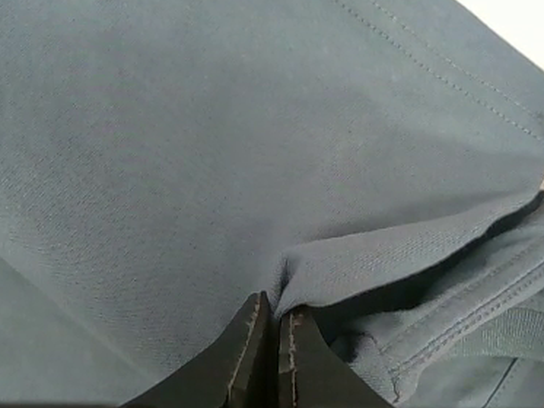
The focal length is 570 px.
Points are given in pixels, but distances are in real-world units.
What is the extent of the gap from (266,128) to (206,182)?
2.6 cm

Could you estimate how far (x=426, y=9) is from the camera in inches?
7.38

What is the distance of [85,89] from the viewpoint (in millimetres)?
181

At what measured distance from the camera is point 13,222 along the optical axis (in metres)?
0.18

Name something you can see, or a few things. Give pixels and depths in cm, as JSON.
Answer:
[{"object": "stitched hem", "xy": [490, 303], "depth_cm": 16.2}]

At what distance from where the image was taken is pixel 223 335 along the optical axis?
0.367ft

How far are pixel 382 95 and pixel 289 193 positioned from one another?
0.04 m

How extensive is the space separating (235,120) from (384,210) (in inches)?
2.18

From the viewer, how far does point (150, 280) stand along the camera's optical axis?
0.603 ft

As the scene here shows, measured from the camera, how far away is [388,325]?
0.17 m

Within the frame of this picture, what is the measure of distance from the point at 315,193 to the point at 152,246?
5.5 cm

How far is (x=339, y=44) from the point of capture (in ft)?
0.60

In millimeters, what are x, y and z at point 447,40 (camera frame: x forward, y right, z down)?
(188, 57, -54)

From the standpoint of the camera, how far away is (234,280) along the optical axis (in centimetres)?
18.3

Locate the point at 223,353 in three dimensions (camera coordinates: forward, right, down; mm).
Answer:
(102, -9, 27)
